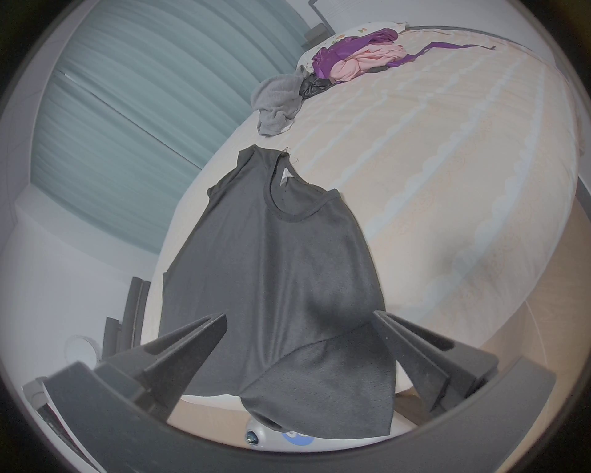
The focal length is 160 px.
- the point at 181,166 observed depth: 134.6cm
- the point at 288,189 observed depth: 22.9cm
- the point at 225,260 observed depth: 25.9cm
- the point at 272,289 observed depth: 17.0cm
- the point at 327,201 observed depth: 17.4cm
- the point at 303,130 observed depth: 30.7cm
